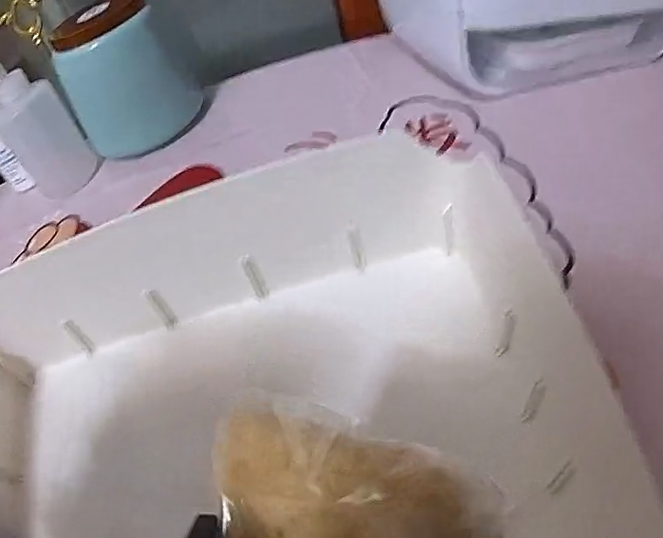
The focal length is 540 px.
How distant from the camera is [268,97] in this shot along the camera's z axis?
46.4 cm

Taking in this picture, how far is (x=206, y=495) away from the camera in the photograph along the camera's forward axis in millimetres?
237

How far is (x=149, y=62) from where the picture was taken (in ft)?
1.313

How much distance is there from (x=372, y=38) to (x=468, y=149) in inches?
8.32

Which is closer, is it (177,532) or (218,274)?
(177,532)

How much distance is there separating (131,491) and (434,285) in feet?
0.647

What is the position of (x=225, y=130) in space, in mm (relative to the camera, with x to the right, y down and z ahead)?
(-89, -121, 443)

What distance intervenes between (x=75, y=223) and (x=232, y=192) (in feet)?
0.751

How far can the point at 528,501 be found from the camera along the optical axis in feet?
0.667

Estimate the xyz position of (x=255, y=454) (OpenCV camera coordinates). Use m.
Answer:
(-0.016, 0.038, 0.105)

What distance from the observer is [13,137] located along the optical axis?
1.289 feet

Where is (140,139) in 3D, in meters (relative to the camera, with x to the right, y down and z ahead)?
(-0.164, -0.118, 0.436)

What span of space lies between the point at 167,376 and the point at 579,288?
23.7cm

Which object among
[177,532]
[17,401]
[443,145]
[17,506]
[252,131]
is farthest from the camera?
[252,131]

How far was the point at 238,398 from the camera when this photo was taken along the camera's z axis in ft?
0.884

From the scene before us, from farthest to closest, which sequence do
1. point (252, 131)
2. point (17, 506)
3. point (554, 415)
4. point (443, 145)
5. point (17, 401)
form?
1. point (252, 131)
2. point (443, 145)
3. point (17, 401)
4. point (17, 506)
5. point (554, 415)

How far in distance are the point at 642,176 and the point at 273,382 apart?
0.280 metres

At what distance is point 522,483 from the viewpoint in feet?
0.689

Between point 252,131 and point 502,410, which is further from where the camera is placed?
point 252,131

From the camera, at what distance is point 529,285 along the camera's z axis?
7.91 inches

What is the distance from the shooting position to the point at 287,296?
304 millimetres

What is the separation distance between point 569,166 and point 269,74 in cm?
29.3
